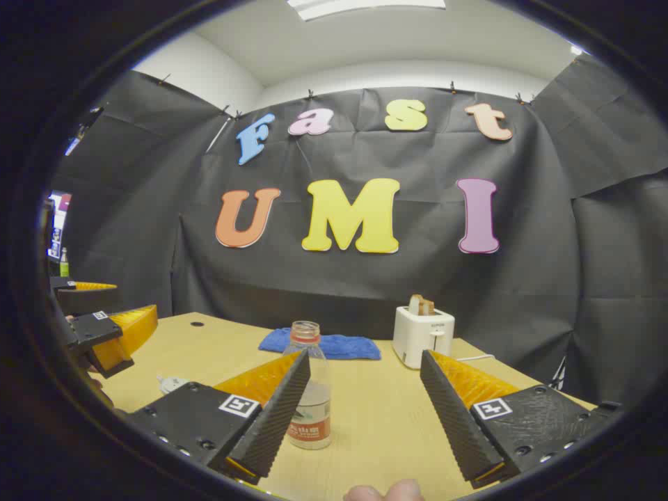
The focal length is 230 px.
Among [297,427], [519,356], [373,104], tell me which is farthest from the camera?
[373,104]

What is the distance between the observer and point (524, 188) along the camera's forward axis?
633 millimetres

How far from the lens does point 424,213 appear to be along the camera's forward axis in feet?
2.485

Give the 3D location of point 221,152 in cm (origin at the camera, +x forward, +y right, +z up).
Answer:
(105.1, -63.9, 62.8)

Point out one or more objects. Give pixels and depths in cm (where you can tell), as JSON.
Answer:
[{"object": "blue cloth", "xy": [330, 344], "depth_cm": 67.1}, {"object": "water bottle", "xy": [309, 390]}, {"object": "white toaster", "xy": [422, 335], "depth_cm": 48.4}]

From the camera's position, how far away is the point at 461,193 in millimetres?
723

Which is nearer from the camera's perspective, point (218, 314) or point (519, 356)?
point (519, 356)

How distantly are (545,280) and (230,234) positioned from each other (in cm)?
129.4

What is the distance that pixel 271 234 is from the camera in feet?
2.935

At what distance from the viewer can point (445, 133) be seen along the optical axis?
772 millimetres

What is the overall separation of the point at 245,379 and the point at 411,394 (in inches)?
16.43

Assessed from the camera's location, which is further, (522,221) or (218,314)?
(218,314)

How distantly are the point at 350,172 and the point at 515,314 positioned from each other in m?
0.882

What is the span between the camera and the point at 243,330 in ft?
2.538

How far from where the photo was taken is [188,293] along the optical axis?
946 millimetres

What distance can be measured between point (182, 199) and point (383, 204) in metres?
1.004

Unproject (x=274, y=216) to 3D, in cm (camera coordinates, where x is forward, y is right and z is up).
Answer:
(90.5, -24.4, 16.2)

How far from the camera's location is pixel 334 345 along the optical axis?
2.181 ft
